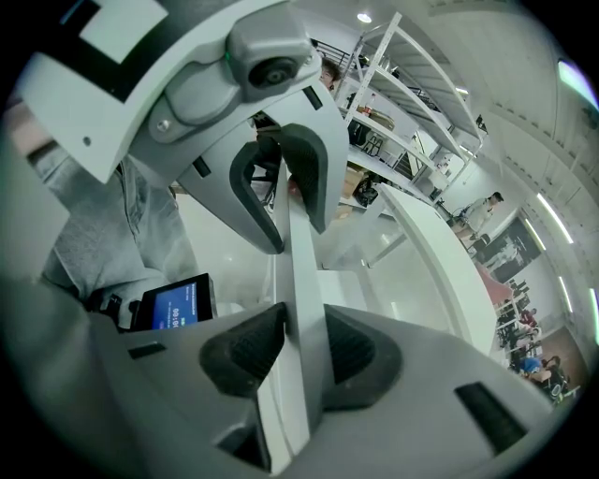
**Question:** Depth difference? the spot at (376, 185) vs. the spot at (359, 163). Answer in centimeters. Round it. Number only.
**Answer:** 46

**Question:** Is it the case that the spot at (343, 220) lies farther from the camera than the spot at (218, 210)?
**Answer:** Yes.

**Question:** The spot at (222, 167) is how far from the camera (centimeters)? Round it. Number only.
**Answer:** 8

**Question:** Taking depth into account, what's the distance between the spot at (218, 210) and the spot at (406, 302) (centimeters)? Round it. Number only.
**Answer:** 171

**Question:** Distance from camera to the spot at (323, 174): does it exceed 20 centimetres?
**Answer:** No.

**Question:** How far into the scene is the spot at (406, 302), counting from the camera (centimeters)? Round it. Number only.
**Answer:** 115

